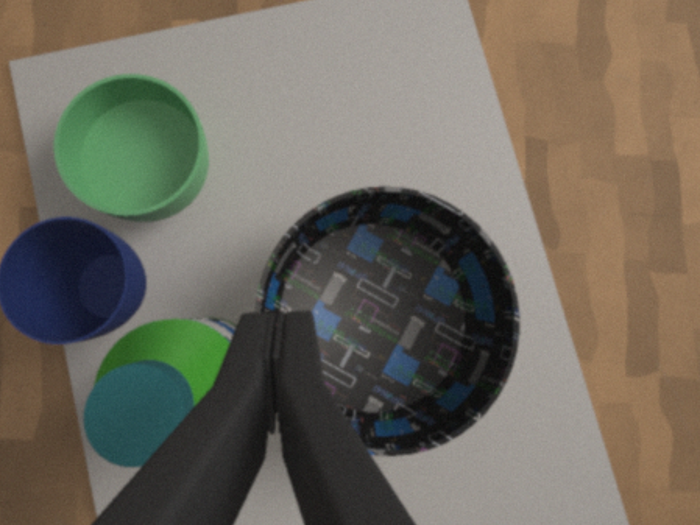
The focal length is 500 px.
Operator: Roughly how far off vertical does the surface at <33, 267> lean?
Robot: around 5°
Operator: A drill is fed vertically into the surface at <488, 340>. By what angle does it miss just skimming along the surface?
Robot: around 10°
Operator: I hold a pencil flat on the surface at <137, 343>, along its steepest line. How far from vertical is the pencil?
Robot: around 29°
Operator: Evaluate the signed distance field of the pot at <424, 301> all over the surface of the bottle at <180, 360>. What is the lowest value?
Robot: around 0.6 cm
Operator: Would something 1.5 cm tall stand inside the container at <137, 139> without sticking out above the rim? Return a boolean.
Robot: true
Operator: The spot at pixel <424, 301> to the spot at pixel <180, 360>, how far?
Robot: around 15.8 cm
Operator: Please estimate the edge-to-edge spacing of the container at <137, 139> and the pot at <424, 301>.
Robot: around 5.8 cm
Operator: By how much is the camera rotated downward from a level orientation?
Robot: around 81°
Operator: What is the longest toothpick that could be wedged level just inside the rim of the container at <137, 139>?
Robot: around 7.2 cm
